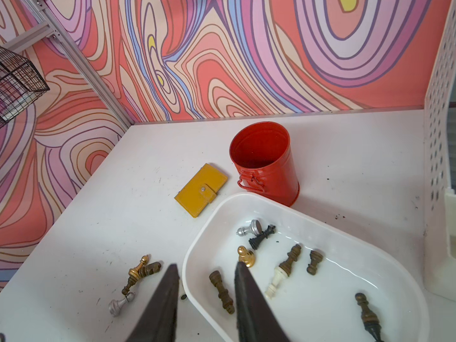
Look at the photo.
Which lateral direction should the end effector move to line up with the red cup? -> Right.
So, is the silver pawn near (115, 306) currently right of my fingers? (Y/N) -> N.
If the gripper moves 20 inches straight forward, do its fingertips undershoot the position level with the red cup? (Y/N) -> N.
Considering only down and up in the image, which one backs the gripper off from the silver pawn? -> Up.
